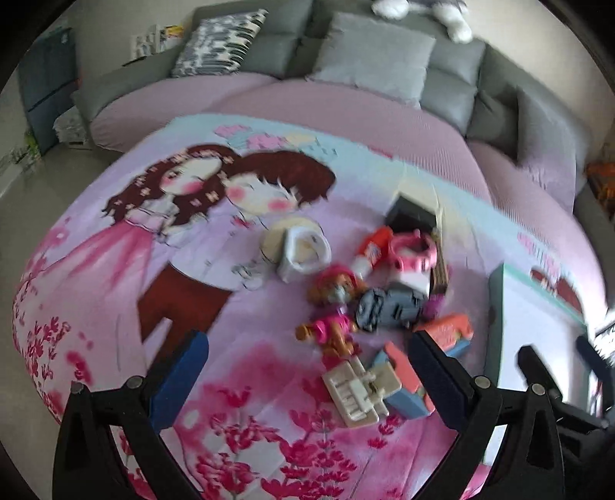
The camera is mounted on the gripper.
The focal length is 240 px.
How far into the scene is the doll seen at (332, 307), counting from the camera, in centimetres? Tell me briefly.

About 17.4 centimeters.

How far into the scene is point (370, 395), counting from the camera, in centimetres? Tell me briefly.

About 13.2 centimeters.

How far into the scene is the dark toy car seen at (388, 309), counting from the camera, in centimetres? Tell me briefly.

About 18.6 centimeters.

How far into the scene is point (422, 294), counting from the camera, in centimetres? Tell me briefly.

About 19.9 centimeters.

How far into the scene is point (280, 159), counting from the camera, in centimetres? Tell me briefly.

About 31.8 centimeters.

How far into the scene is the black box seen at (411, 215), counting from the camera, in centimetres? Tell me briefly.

About 23.5 centimeters.

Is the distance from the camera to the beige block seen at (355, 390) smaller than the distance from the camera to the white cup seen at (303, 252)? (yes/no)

Yes.

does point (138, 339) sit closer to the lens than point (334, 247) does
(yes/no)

Yes.

